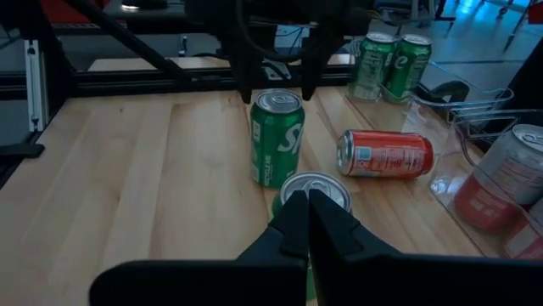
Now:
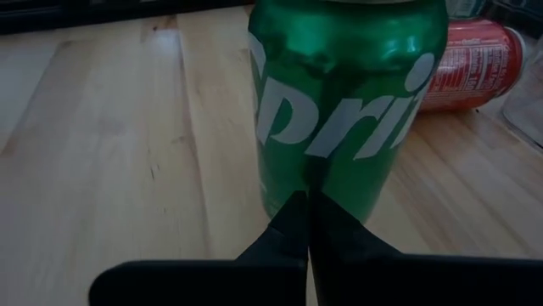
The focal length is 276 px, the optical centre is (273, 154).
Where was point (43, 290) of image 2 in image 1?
[200, 238]
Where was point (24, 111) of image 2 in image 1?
[165, 150]
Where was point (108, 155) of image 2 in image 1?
[216, 181]
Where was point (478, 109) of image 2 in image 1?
[417, 178]
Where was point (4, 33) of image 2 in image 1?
[138, 94]
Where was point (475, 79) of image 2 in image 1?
[408, 165]
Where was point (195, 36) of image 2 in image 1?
hidden
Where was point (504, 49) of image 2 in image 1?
[422, 152]
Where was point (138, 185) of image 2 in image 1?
[234, 198]
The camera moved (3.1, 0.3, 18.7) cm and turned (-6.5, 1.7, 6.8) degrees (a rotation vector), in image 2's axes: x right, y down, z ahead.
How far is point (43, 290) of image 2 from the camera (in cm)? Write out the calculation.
In image 1: (200, 238)
Lens distortion: small
Without the rotation = (200, 238) rotated by (6.5, -1.7, -6.8) degrees = (202, 214)
Shift in x = 202 - 43 = 159 px
Pixels from centre = 202 - 273 = -71 px
Depth = (focal length * move right - pixels from centre * move ahead) / shift = (276 * 3.1 - (-71) * 18.7) / 159 = (855.6 - (-1327.7)) / 159 = 2183.3 / 159 = 13.7 cm
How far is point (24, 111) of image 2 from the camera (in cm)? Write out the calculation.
In image 1: (165, 150)
Lens distortion: small
Without the rotation = (165, 150) rotated by (6.5, -1.7, -6.8) degrees = (153, 132)
Shift in x = 153 - 24 = 129 px
Pixels from centre = 153 - 273 = -120 px
Depth = (focal length * move right - pixels from centre * move ahead) / shift = (276 * 3.1 - (-120) * 18.7) / 129 = (855.6 - (-2244)) / 129 = 3099.6 / 129 = 24.0 cm
